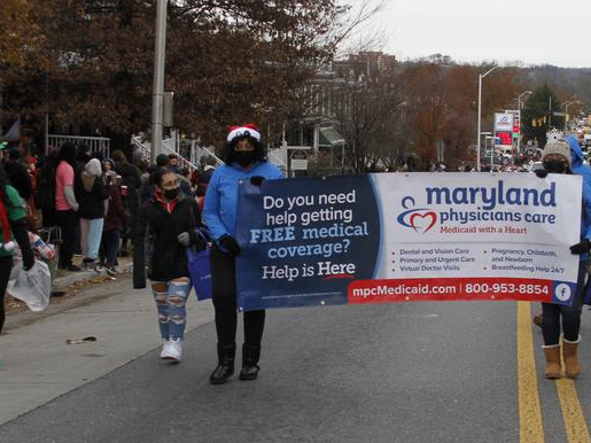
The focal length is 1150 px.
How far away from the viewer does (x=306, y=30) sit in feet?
91.9

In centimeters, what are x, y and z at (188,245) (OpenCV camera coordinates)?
(-86, 19, 933)

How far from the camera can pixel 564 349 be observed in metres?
8.68

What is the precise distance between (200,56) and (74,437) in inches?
774

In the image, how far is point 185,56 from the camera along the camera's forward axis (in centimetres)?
2605

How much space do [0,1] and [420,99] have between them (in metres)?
54.1

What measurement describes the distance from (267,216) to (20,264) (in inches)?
136

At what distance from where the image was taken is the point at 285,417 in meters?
7.52

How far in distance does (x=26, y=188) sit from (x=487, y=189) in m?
5.14

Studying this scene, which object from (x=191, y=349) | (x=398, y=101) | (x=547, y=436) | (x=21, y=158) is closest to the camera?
(x=547, y=436)

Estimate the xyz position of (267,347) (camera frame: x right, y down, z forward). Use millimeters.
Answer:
(-246, 1131, 10371)

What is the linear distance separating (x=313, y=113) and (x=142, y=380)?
37451 millimetres

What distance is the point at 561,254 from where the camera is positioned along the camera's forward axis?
28.2ft

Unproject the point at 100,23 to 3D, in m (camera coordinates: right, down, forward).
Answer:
(-4.31, -4.38, 25.80)

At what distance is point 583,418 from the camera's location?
731cm

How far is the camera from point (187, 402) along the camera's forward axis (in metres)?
8.06

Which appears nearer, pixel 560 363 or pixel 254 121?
pixel 560 363

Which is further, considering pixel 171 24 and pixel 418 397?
pixel 171 24

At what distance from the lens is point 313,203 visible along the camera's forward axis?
879cm

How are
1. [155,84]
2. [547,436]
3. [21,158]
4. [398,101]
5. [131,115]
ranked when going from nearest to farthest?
[547,436] → [21,158] → [155,84] → [131,115] → [398,101]

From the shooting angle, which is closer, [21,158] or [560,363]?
[560,363]

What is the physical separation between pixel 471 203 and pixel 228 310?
2021 millimetres

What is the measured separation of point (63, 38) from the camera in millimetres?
25590
